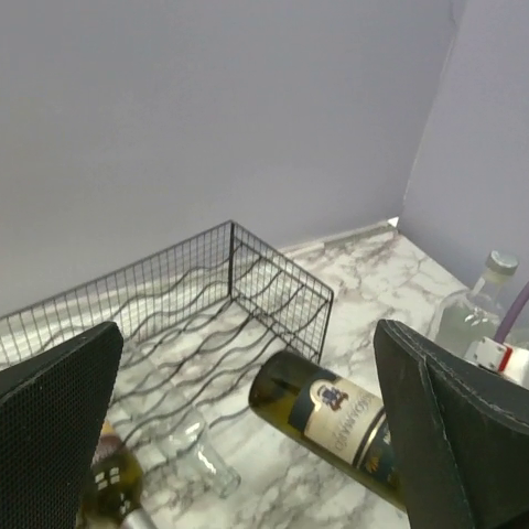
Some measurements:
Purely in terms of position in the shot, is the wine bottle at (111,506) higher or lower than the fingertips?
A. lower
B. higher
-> A.
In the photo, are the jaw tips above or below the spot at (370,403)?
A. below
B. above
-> B.
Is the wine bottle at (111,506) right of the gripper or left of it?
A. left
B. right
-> A.
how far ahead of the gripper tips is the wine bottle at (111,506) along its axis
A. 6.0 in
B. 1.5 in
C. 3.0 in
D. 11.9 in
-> B.
